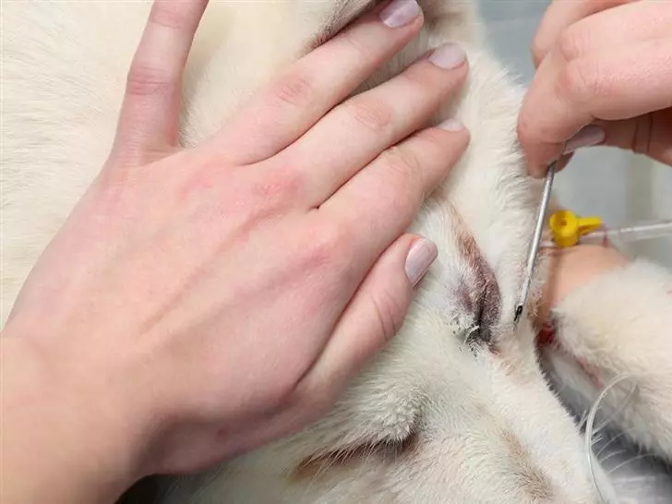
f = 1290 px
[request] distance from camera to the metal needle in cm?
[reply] about 45.1 centimetres
